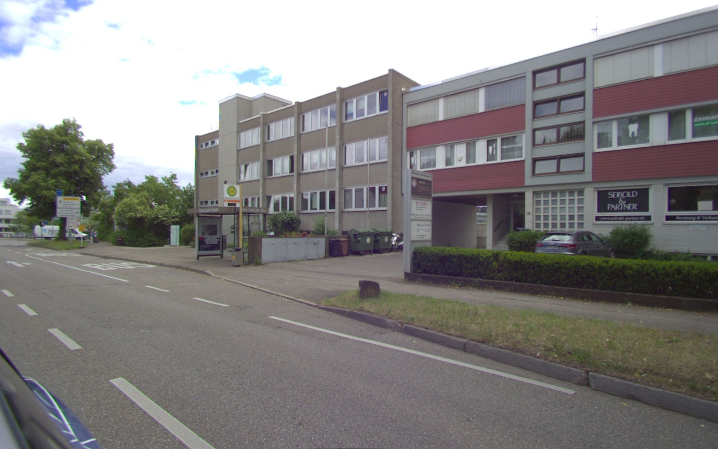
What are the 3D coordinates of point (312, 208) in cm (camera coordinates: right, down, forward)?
(-328, -113, 3025)

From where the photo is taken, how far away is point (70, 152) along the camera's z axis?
146 ft

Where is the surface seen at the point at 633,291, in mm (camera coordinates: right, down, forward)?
(5553, 1322, 7402)

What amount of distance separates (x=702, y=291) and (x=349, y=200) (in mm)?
22371

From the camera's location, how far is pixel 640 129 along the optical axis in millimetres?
17365

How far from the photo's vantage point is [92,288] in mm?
9397

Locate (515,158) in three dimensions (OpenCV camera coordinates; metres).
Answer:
(8.91, -3.46, 20.47)

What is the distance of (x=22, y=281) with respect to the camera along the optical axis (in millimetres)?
10709

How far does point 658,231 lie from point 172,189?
44059mm

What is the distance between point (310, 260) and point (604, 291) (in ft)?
36.4

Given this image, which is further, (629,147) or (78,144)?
(78,144)

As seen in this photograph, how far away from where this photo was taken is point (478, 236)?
115ft

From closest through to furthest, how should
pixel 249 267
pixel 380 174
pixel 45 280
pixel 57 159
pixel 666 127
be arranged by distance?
pixel 45 280 < pixel 249 267 < pixel 666 127 < pixel 380 174 < pixel 57 159

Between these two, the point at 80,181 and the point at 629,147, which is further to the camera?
the point at 80,181

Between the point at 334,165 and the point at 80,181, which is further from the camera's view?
the point at 80,181

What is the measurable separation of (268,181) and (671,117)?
28.2m

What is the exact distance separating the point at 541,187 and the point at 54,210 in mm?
52657

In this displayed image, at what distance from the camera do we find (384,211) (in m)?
25.4

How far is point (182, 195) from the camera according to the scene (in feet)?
144

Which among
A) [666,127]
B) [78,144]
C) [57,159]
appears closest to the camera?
[666,127]

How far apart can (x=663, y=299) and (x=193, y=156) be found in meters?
44.3

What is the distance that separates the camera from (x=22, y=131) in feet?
148

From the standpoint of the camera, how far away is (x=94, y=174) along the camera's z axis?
46.2 m
